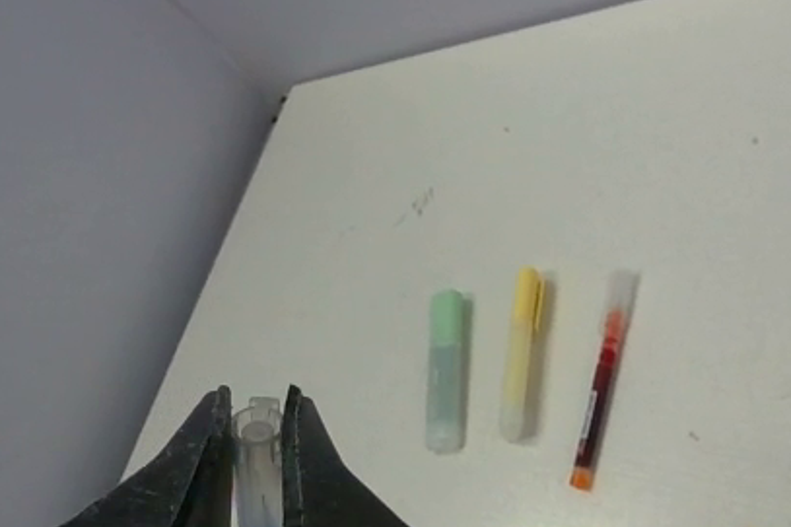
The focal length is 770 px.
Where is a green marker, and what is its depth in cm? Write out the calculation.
Position in the image: (446, 370)
Opposite edges: (443, 454), (449, 291)
Span in pixels = sqrt((449 - 443)^2 + (454 - 291)^2) = 163 px
True span: about 11.9 cm
Depth = focal length * true span / span in pixels = 770 * 11.9 / 163 = 56.2 cm
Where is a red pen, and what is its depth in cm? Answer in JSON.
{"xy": [599, 382], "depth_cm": 45.7}
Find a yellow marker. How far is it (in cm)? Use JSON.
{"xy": [521, 354], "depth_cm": 49.1}
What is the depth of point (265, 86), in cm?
88.2
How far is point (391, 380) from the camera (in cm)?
57.4
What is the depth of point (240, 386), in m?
0.687
